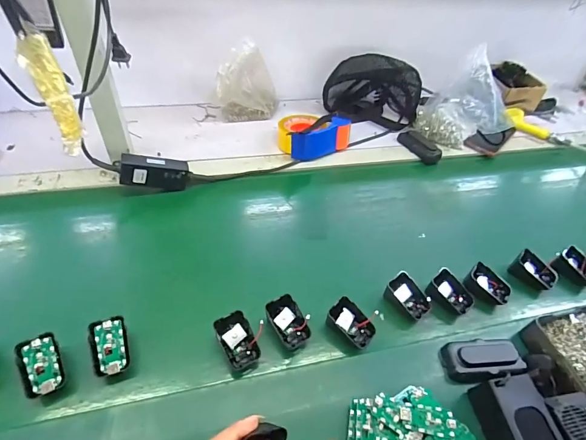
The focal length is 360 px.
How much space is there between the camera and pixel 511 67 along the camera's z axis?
3.404 feet

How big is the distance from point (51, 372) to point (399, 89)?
931mm

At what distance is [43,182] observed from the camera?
676 mm

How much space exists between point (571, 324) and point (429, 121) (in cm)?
54.3

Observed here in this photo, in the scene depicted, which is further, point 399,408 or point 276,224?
point 276,224

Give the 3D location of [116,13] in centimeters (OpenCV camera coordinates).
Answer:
(-37.5, -43.7, 76.6)

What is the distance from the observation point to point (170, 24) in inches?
32.72

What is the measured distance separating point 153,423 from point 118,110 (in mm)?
482

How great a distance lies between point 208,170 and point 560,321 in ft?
2.10

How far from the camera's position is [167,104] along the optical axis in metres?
0.89

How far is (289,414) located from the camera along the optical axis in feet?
1.44

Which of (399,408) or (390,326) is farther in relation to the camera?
(390,326)

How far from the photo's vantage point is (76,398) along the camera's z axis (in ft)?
1.44

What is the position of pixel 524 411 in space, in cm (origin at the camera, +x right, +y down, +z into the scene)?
(26.9, 22.3, 42.1)

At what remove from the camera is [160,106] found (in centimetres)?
87.8

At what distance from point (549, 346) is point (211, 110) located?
2.716ft

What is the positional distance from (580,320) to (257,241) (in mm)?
524

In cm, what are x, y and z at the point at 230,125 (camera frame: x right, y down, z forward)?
(-15.1, -22.7, 86.8)

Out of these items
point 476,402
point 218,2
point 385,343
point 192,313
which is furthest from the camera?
point 218,2

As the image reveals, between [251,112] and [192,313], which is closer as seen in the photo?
[192,313]

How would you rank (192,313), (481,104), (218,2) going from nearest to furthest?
(192,313) < (481,104) < (218,2)

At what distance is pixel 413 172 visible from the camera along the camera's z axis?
2.769 ft

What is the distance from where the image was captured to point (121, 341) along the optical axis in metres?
0.46
